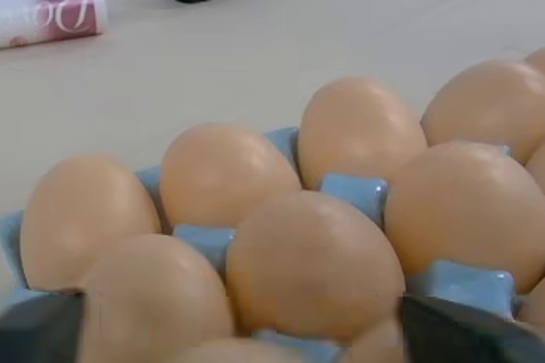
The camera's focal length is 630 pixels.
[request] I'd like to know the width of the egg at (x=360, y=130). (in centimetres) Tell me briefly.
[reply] The breadth of the egg at (x=360, y=130) is about 3.6cm.
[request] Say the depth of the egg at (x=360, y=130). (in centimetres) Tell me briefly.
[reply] From the viewpoint of this photo, the egg at (x=360, y=130) is 18.2cm away.
